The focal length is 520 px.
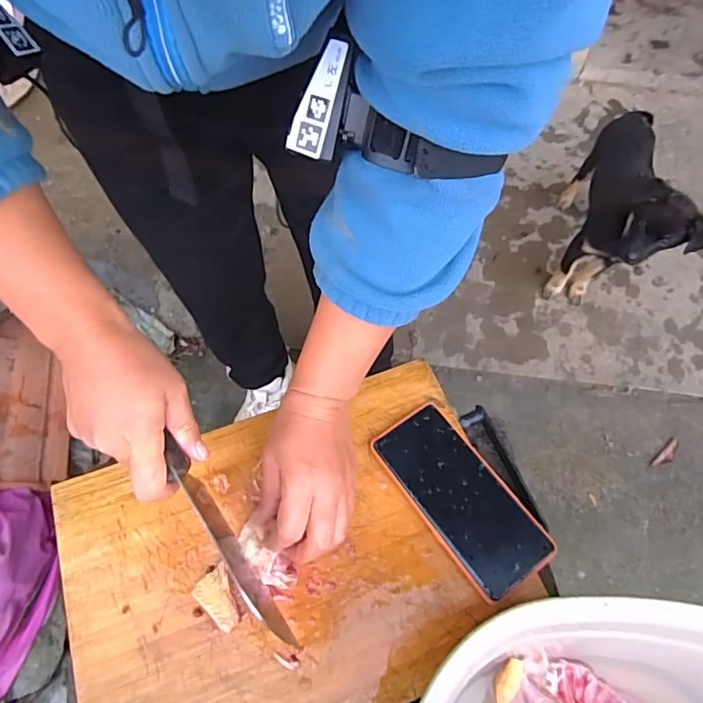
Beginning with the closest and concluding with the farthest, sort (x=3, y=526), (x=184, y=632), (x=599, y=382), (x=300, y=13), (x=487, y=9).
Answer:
1. (x=487, y=9)
2. (x=300, y=13)
3. (x=184, y=632)
4. (x=3, y=526)
5. (x=599, y=382)

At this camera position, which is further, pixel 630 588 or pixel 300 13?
pixel 630 588

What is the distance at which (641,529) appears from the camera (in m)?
1.038

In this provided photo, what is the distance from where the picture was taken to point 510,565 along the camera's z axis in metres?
0.423

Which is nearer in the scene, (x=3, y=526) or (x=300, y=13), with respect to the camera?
(x=300, y=13)

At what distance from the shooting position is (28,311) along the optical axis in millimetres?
318

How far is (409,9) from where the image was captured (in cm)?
21.3

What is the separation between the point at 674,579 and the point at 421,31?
1.104 metres

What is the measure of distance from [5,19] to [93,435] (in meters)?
0.273

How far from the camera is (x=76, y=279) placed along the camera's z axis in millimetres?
328

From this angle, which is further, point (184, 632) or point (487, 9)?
point (184, 632)

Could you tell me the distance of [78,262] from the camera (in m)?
0.331

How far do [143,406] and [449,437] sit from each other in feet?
0.869

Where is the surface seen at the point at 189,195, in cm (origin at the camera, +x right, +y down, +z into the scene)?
(-14.6, -13.9, 46.4)

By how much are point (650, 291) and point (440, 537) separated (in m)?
1.112

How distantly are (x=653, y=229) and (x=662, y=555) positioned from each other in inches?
23.88

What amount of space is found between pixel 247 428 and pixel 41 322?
0.202m

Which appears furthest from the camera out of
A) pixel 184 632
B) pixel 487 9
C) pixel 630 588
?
pixel 630 588

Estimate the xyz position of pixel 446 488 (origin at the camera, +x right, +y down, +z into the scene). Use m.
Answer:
(0.080, 0.117, 0.450)

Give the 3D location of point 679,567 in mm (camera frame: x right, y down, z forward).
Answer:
(610, 404, 1003)

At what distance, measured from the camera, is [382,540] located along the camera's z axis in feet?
1.438

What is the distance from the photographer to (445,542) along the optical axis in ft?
1.409

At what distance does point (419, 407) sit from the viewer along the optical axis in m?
0.493
